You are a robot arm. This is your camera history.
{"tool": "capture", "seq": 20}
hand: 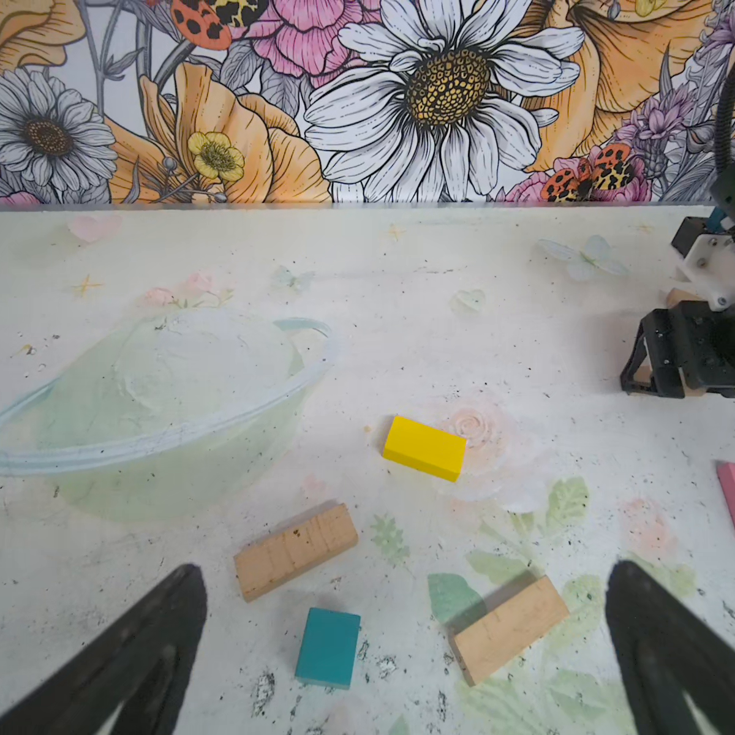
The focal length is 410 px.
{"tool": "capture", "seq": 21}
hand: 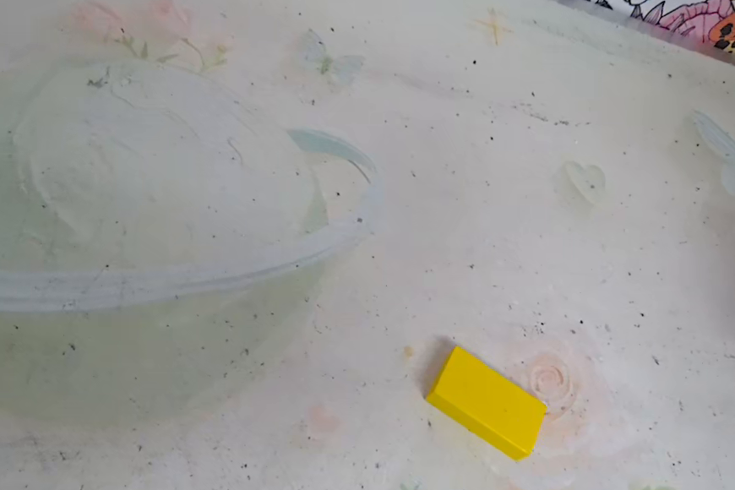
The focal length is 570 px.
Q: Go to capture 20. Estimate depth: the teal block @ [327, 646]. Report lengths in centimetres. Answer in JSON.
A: {"value_cm": 22.3}
